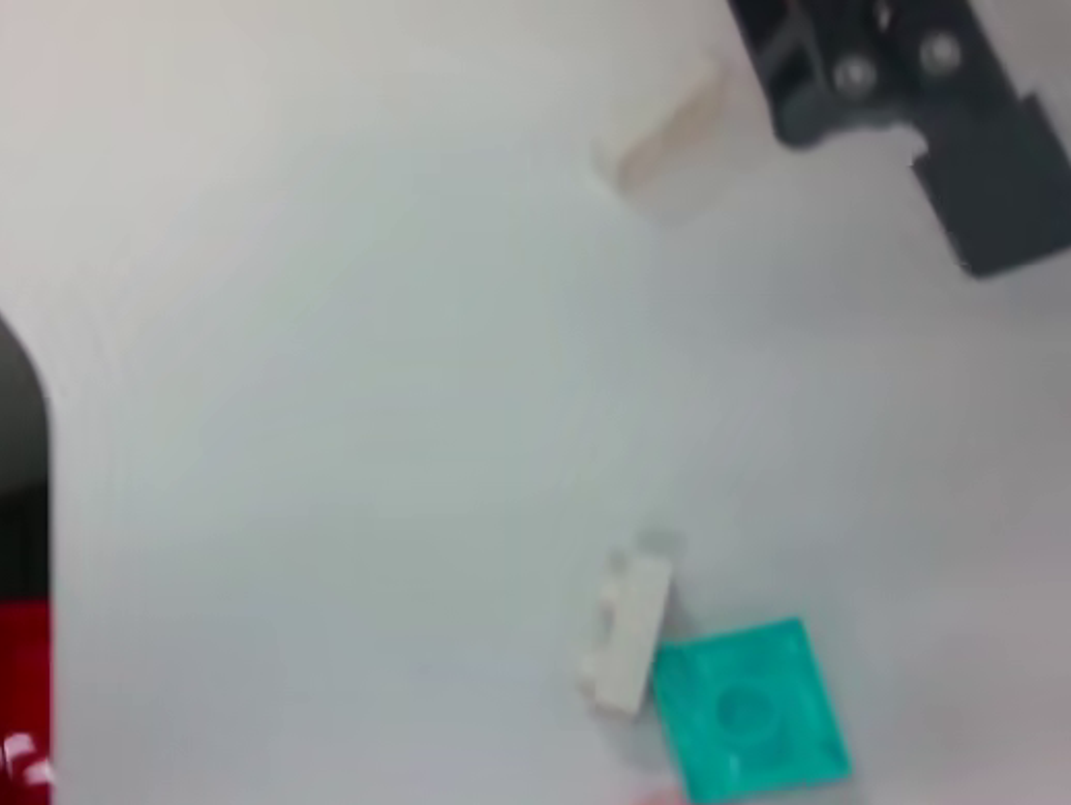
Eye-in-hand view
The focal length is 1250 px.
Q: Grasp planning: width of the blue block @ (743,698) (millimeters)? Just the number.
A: 32
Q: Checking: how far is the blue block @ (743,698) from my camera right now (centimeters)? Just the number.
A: 24.7
